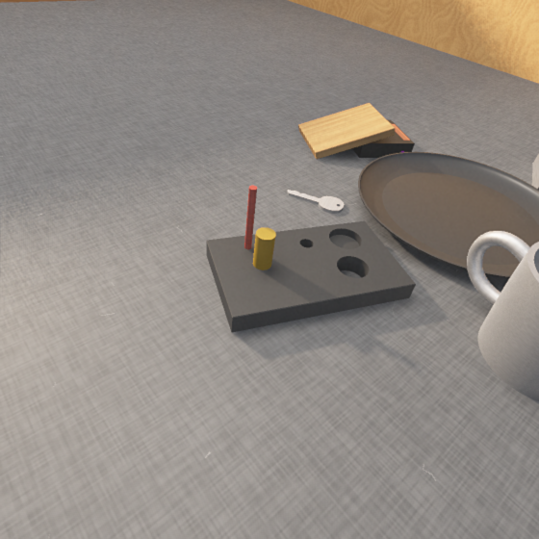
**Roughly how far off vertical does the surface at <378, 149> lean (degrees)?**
approximately 0°

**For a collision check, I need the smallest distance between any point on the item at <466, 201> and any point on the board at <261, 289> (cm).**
approximately 1.2 centimetres

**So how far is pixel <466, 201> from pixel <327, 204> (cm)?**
approximately 14.6 centimetres

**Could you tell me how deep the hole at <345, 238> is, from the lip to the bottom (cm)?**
approximately 0.7 centimetres

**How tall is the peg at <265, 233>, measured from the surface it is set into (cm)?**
approximately 2.7 centimetres

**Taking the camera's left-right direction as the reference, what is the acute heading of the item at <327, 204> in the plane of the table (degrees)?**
approximately 22°

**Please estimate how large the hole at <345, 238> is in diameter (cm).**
approximately 2.6 centimetres

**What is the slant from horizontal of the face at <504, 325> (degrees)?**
approximately 87°

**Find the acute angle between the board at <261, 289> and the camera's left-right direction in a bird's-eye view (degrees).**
approximately 18°

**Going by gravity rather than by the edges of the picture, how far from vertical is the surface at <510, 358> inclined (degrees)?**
approximately 4°

